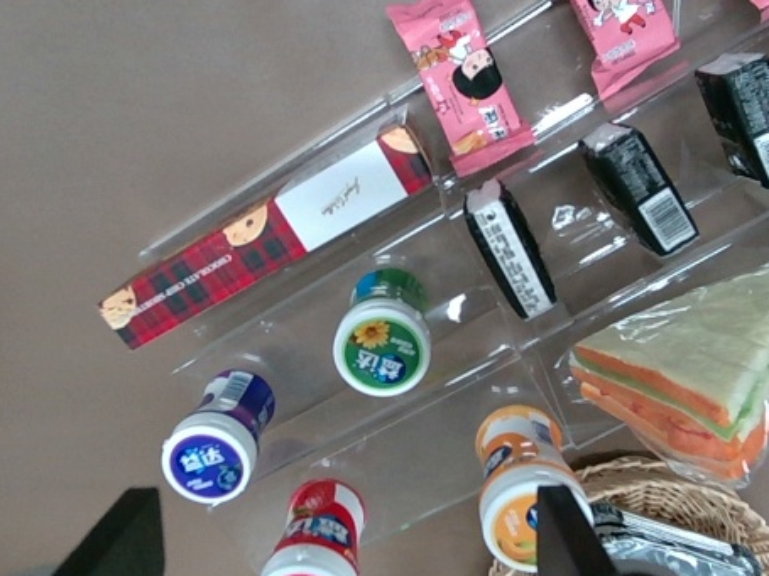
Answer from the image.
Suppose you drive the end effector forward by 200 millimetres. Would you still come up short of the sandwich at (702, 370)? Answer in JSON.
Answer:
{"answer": false}
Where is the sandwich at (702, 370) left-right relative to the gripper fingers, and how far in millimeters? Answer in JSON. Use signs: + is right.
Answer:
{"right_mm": 147}
